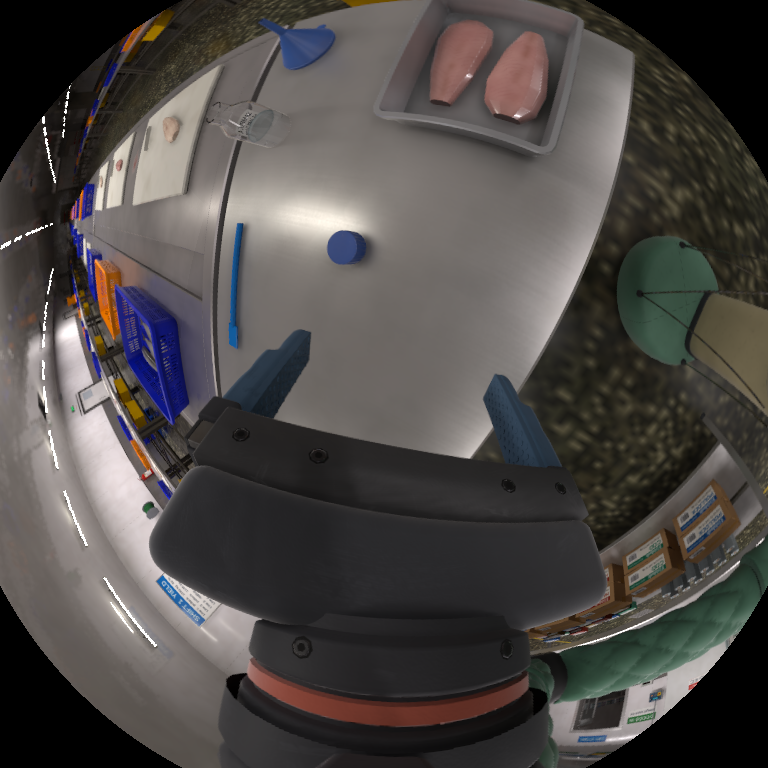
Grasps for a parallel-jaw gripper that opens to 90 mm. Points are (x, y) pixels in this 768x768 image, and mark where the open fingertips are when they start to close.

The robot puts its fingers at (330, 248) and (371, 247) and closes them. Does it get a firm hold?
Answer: Yes

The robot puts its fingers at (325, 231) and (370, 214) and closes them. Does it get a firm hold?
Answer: No

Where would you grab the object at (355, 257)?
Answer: [[348, 271], [352, 224]]

